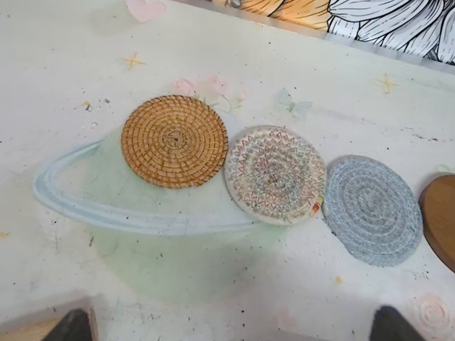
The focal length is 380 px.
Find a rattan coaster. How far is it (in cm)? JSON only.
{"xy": [174, 141], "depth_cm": 38.4}
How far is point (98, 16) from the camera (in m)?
0.481
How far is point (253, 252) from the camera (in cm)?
33.7
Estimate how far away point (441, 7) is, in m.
0.520
